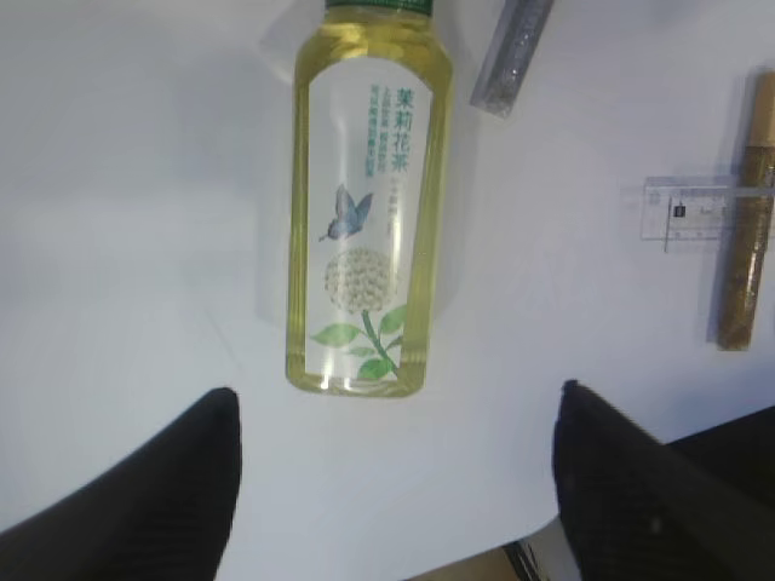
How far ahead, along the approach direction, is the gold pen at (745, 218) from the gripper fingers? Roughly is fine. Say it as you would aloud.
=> One hundred sixty-seven millimetres.
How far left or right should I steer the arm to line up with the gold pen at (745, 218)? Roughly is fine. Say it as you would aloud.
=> One hundred sixty-one millimetres to the right.
